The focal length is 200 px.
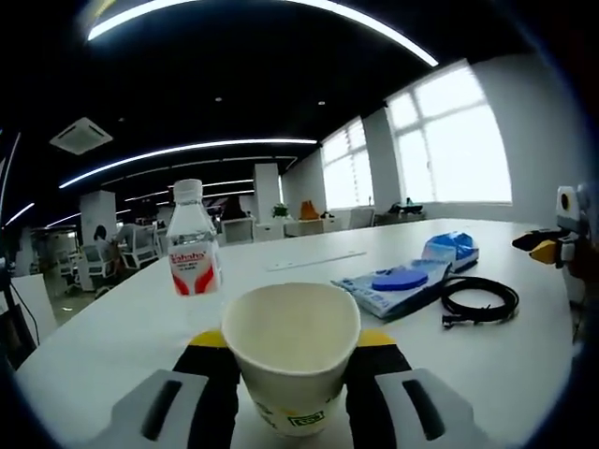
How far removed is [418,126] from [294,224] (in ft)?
9.131

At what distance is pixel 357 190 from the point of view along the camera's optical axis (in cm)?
391.1

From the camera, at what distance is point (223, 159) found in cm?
504.7

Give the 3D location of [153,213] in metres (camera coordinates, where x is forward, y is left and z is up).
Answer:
(3.000, 2.626, 0.456)

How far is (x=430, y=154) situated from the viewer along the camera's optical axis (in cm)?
205.9

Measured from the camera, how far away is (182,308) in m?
0.286

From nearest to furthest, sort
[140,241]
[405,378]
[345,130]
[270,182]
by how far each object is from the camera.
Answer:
[405,378], [140,241], [345,130], [270,182]

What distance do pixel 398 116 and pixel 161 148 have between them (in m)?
4.622

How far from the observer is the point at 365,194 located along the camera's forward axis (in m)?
3.687

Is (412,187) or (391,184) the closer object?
(412,187)

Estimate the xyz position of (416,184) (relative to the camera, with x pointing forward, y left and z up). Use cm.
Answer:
(245.5, -178.0, 78.8)

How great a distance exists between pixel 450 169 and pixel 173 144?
16.286 ft

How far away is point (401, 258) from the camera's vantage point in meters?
0.459

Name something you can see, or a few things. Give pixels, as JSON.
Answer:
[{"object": "paper cup", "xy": [293, 361]}, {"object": "bench", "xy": [112, 346]}]

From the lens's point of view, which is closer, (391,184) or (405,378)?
(405,378)

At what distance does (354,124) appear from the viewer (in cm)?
354.1

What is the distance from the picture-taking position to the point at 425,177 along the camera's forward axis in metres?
2.256

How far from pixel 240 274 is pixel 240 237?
224.2 cm
